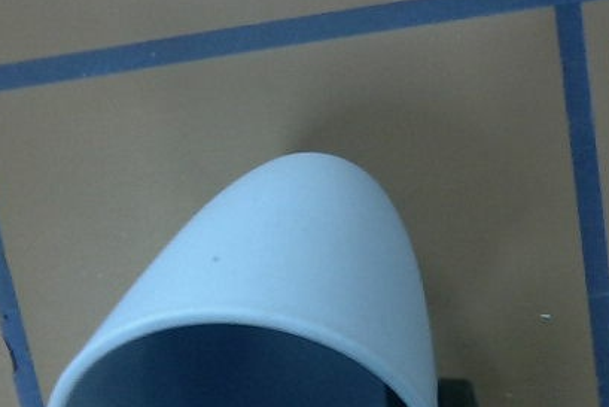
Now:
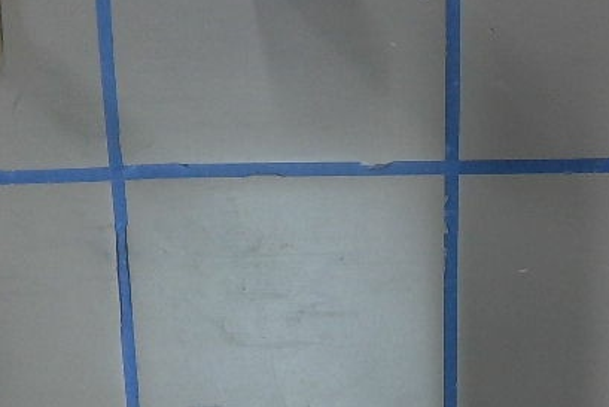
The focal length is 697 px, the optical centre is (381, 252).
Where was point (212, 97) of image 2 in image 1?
out of view
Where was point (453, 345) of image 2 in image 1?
out of view
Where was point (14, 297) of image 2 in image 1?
out of view
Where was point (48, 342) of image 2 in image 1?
out of view
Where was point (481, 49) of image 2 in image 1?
out of view
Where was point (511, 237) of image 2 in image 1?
out of view
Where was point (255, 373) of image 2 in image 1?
out of view
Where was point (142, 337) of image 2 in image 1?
out of view
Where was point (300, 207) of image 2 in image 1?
out of view
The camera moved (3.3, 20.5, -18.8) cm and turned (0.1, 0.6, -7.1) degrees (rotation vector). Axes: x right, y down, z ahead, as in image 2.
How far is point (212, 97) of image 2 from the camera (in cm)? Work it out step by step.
Match in image 1: out of view, so can't triangulate
Depth by eye ≈ 48.4 cm
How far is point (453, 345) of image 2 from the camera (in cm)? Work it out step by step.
Match in image 1: out of view, so can't triangulate
Depth by eye ≈ 50.5 cm
